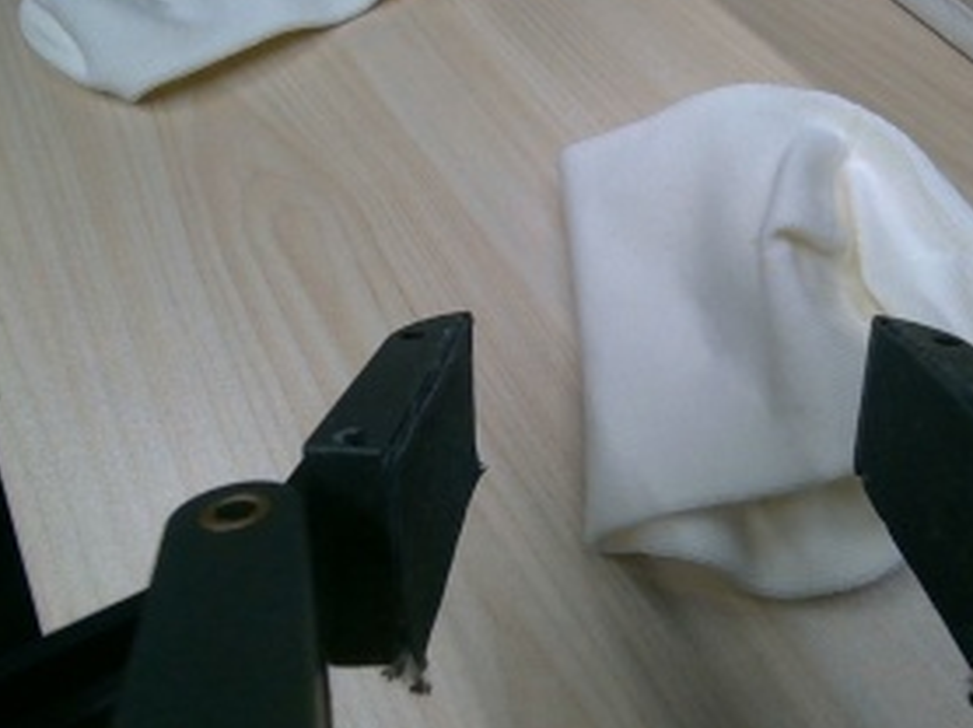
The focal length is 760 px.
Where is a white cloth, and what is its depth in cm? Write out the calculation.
Pixel: (768, 215)
Edges: (769, 87), (803, 594)
Size in pixels = √((803 - 769)² + (594 - 87)²) = 508 px
True size ≈ 9.6 cm
Distance = focal length · true size / size in pixels = 760 · 9.6 / 508 = 14.4 cm
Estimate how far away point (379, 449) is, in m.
0.068
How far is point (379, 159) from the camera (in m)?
0.183
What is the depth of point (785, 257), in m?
0.127
